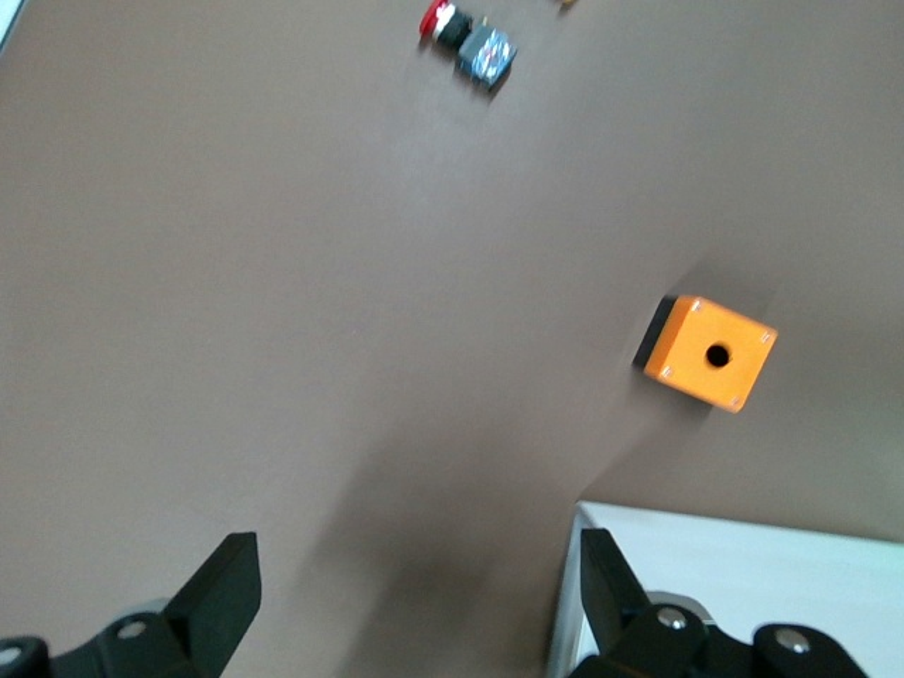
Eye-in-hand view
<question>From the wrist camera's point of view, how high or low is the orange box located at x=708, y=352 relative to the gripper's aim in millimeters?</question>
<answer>Looks like 16 millimeters up.</answer>
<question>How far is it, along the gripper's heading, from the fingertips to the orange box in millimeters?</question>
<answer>294 millimeters ahead.</answer>
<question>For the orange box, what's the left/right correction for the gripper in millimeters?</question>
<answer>Roughly 226 millimeters right.</answer>
